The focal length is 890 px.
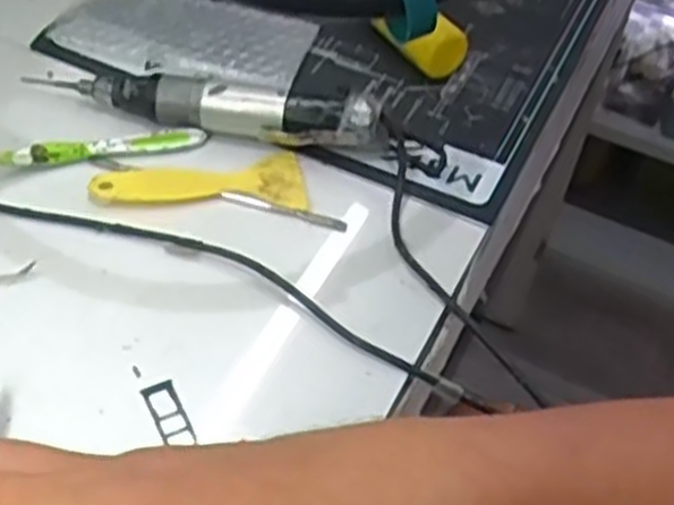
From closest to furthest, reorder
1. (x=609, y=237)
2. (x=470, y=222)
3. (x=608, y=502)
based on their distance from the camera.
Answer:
(x=608, y=502) → (x=470, y=222) → (x=609, y=237)

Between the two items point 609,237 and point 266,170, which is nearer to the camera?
point 266,170

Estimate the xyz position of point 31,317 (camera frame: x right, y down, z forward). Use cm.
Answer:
(-15.6, 3.3, 45.1)

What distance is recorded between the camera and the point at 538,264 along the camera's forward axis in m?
1.35

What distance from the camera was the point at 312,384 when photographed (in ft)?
1.46

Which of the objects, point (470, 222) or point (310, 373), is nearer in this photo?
point (310, 373)

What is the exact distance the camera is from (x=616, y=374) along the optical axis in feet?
4.62

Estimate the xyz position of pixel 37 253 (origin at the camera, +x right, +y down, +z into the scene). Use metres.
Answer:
(-0.165, 0.000, 0.487)

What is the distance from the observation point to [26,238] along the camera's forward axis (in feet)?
1.62

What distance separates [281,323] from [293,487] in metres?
0.22

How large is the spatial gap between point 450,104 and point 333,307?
0.634 ft

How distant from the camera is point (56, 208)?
1.662 feet

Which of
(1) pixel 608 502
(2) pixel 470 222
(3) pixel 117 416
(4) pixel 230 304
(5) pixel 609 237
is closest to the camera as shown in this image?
(1) pixel 608 502

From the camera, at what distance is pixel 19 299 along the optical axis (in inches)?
18.07

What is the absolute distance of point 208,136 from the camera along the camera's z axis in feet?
1.82

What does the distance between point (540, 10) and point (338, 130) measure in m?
0.27

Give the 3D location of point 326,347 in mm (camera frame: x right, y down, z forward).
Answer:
(-5, 49, 459)

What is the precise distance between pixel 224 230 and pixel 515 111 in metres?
0.23

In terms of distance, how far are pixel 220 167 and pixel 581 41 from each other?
1.032 feet

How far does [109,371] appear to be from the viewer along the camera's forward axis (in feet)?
1.44

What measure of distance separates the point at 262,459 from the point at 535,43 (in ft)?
1.65

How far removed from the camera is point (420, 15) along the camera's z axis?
33.2 centimetres

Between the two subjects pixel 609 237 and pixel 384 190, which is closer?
pixel 384 190
